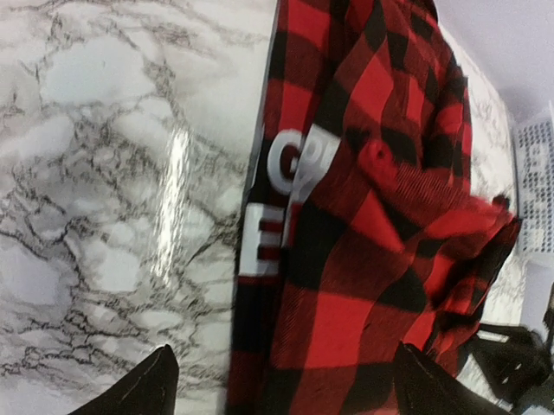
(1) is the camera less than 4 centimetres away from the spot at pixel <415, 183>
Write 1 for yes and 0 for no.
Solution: 0
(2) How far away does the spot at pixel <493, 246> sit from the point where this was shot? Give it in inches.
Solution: 7.7
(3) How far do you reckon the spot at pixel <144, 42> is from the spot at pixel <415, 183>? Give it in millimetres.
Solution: 148
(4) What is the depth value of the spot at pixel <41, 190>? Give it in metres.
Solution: 0.100
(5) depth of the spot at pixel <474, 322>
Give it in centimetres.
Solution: 20.7
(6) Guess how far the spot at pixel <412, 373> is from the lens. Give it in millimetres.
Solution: 72
